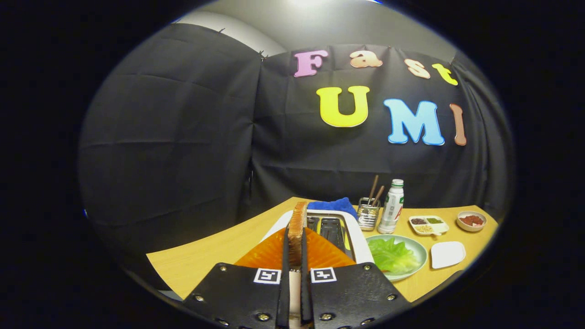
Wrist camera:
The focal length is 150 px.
The camera sees the surface at x=388, y=252 at a depth of 0.260 m.
Of the two, the surface at x=379, y=75 and the surface at x=386, y=267, the one nearest the camera is the surface at x=386, y=267.
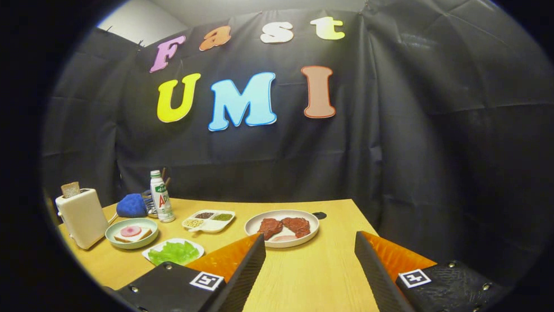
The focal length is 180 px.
The camera sees the surface at x=385, y=153 at a depth of 0.569 m.
Of the two, the surface at x=373, y=171 and the surface at x=225, y=190, the one nearest the camera is the surface at x=373, y=171.
